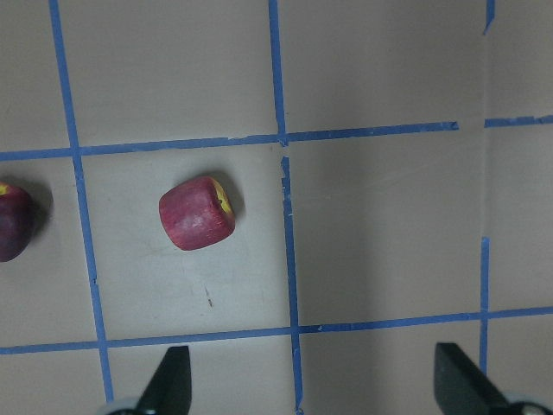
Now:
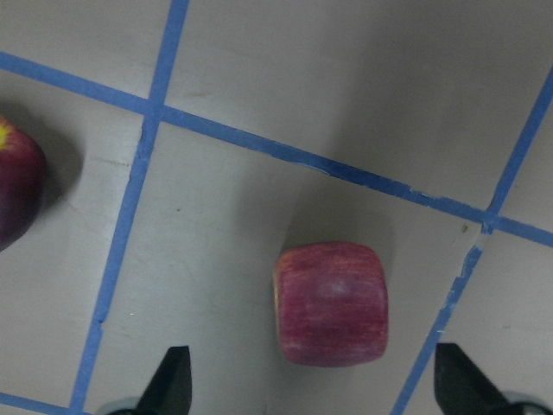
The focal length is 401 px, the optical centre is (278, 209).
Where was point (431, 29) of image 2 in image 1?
[196, 51]
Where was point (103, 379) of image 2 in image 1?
[109, 315]
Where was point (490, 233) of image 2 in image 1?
[287, 145]
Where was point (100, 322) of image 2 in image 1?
[94, 280]
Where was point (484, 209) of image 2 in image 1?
[276, 133]
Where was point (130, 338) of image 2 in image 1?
[113, 284]
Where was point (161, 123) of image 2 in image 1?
[81, 156]
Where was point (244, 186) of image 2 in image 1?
[138, 172]
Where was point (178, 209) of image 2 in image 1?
[109, 199]
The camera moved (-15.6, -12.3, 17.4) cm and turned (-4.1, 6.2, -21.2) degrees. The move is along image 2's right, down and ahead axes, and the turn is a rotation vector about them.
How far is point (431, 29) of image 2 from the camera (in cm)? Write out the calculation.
Match in image 1: (196, 51)
Lens distortion: small
With the camera's turn undone = (196, 51) rotated by (4.1, -6.2, 21.2) degrees = (219, -15)
Disparity in x = 219 - 431 = -212 px
Pixels from centre = 219 - 278 = -59 px
Depth = (focal length · move right - pixels from centre · move ahead) / disparity = (401 · (-15.6) - (-59) · 17.4) / (-212) = (-6255.6 - (-1026.6)) / (-212) = -5229 / (-212) = 24.7 cm
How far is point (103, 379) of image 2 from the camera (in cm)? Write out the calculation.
Match in image 1: (109, 315)
Lens distortion: small
With the camera's turn undone = (109, 315) rotated by (4.1, -6.2, 21.2) degrees = (35, 211)
Disparity in y = 211 - 379 = -168 px
Pixels from centre = 211 - 209 = 2 px
Depth = (focal length · move down - pixels from centre · move ahead) / disparity = (401 · (-12.3) - 2 · 17.4) / (-168) = (-4932.3 - 34.8) / (-168) = -4967.1 / (-168) = 29.6 cm
